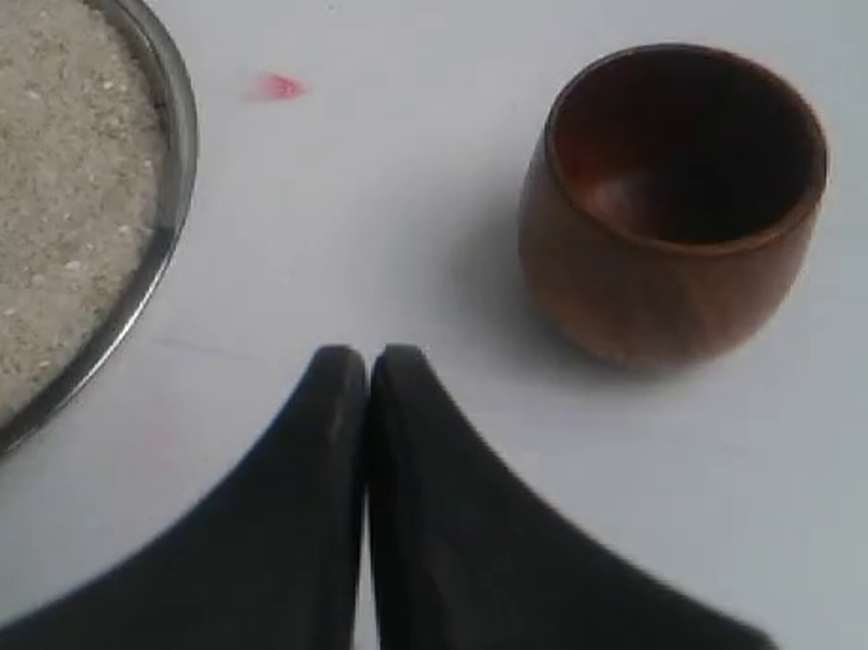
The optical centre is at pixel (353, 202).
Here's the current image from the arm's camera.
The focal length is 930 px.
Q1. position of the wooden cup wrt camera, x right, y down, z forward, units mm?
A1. (94, -6, 272)

